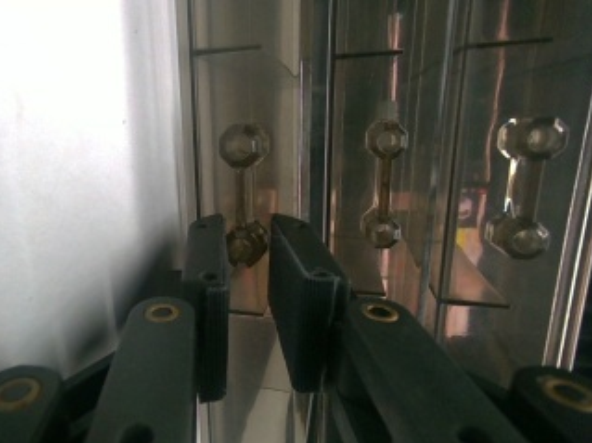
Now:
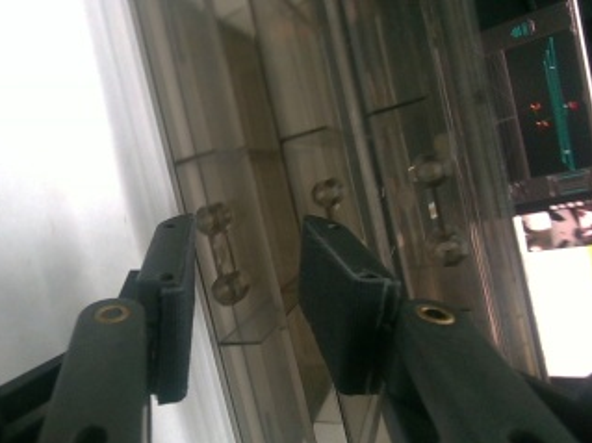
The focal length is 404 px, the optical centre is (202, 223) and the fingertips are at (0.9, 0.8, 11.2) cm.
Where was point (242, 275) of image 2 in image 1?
[263, 228]
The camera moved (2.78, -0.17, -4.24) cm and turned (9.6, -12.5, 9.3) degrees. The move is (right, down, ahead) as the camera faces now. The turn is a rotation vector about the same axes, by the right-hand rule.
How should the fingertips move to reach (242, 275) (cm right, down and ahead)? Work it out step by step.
Same point in image 1: (263, 228)
Lens distortion: small
With the camera's turn undone = (263, 228) rotated by (-9.6, 12.5, -9.3) degrees = (365, 281)
Parallax in x = 365 − 242 = 123 px
Pixels from centre = 365 − 202 = 163 px
Depth = (focal length × move right − pixels from centre × move ahead) / parallax = (404 × 2.78 − 163 × (-4.24)) / 123 = (1123.12 − (-691.12)) / 123 = 1814.24 / 123 = 14.7 cm
Right of the camera = (x − centre x) × depth / focal length = (242 − 202) × 14.7 / 404 = 1.5 cm
Down from the camera = (y − centre y) × depth / focal length = (275 − 223) × 14.7 / 404 = 1.9 cm
Offset = (right, down, depth) − fingertips = (1.5, 1.9, 14.7) − (0.9, 0.8, 11.2) = (0.6, 1.1, 3.5) cm
Between the fingers? no
